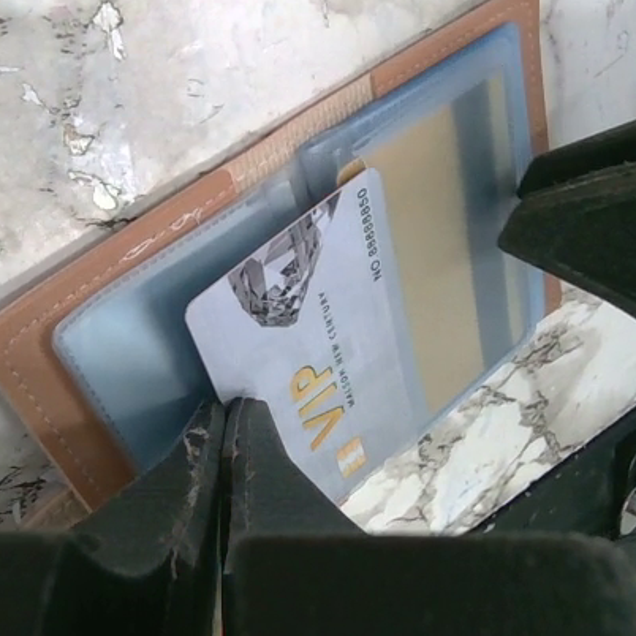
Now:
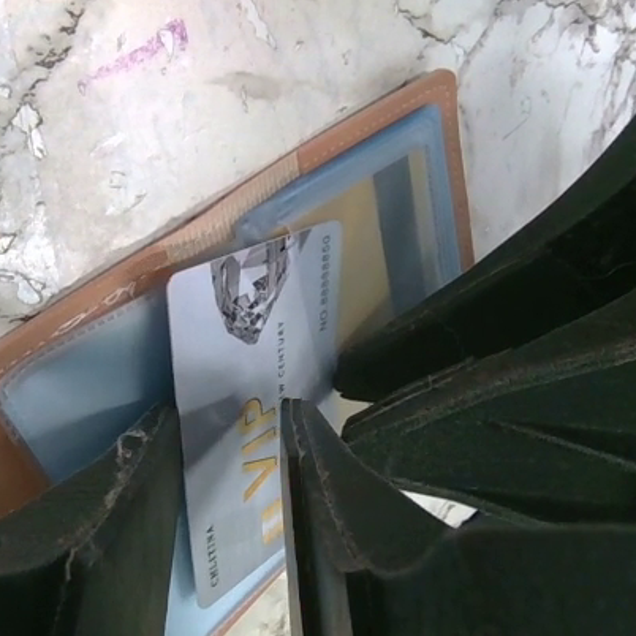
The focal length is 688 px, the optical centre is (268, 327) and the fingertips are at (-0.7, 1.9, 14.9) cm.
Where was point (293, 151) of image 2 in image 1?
[368, 71]
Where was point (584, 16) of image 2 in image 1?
out of view
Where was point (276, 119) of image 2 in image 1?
[356, 36]
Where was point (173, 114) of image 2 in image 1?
[252, 23]
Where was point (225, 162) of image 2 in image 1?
[303, 77]
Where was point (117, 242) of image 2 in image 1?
[193, 154]
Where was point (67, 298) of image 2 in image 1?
[137, 219]
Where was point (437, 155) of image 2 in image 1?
[515, 81]
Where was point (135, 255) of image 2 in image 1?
[203, 178]
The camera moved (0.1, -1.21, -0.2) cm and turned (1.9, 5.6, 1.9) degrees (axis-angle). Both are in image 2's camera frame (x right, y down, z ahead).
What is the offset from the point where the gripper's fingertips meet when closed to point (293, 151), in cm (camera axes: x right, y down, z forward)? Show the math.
In image 1: (368, 71)
Lens distortion: small
Without the rotation = (368, 71) rotated by (-1.9, -5.6, -1.9) degrees = (291, 97)
Parallax in y = 97 − 151 = -54 px
Pixels from centre = 97 − 327 = -230 px
Depth = (focal length × move down − pixels from centre × move ahead) / parallax = (688 × (-1.21) − (-230) × (-0.2)) / (-54) = (-832.48 − 46) / (-54) = -878.48 / (-54) = 16.3 cm
Right of the camera = (x − centre x) × depth / focal length = (293 − 268) × 16.3 / 688 = 0.6 cm
Down from the camera = (y − centre y) × depth / focal length = (151 − 327) × 16.3 / 688 = -4.2 cm
From the fingertips = (right, down, depth) − fingertips = (0.6, -4.2, 16.3) − (-0.7, 1.9, 14.9) = (1.3, -6.1, 1.4) cm
Between the fingers? no
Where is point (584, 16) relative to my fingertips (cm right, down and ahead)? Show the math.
In image 1: out of view, so can't triangulate
Depth ≈ 24.8 cm
Right of the camera ≈ 11.6 cm
Down from the camera ≈ -11.4 cm
From the fingertips = (right, down, depth) − fingertips = (11.6, -11.4, 24.8) − (-0.7, 1.9, 14.9) = (12.3, -13.3, 9.9) cm
Between the fingers? no
